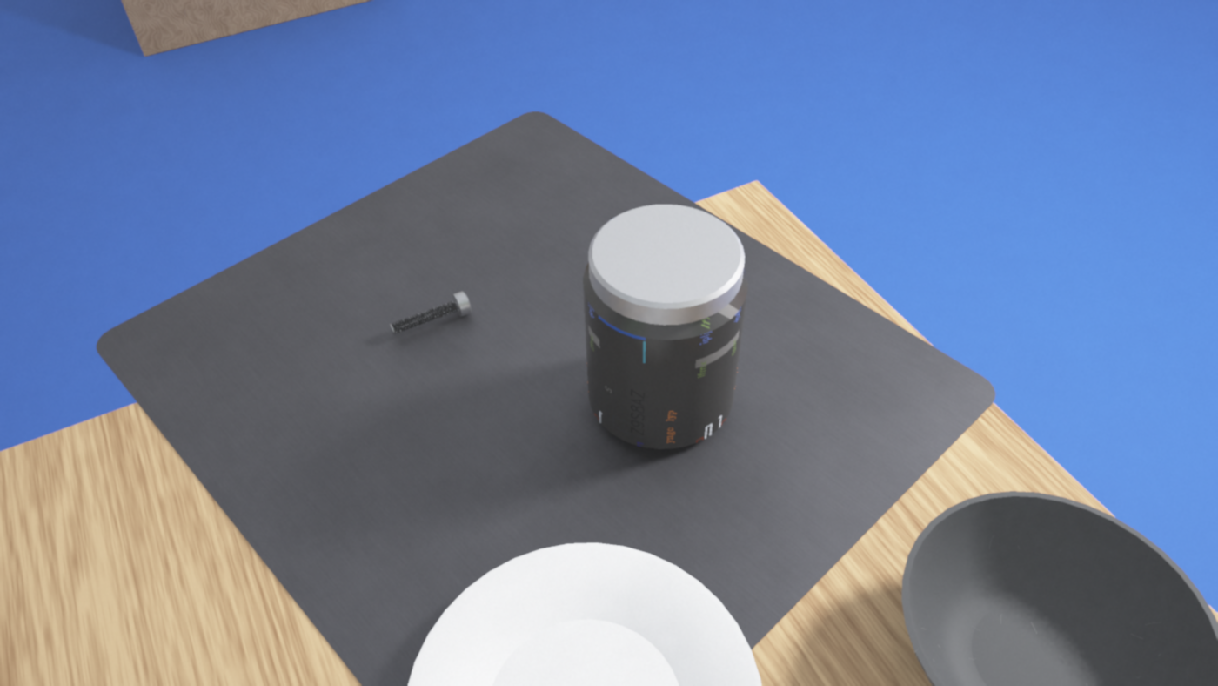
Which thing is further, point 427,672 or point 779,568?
point 779,568

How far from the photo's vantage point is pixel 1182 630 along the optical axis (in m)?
0.420

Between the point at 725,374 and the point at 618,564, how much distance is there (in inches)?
4.51

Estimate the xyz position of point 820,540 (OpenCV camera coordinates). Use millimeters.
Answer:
(111, 103, 488)

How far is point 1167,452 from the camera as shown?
1265mm

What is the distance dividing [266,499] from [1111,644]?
0.433m

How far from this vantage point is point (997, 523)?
18.12 inches

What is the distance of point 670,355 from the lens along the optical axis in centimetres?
46.6

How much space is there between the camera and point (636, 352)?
0.468 m

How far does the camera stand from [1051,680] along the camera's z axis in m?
0.431

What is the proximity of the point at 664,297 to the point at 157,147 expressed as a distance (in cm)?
164.6

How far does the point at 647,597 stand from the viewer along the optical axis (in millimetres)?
454

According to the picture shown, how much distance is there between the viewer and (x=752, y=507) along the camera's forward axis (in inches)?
19.75

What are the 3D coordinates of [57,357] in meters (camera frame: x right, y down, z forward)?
(-0.836, 0.022, 1.416)

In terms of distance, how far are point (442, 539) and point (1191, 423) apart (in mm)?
1206

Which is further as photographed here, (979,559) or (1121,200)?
(1121,200)

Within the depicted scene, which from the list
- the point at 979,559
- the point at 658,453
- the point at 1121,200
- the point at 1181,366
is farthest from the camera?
the point at 1121,200
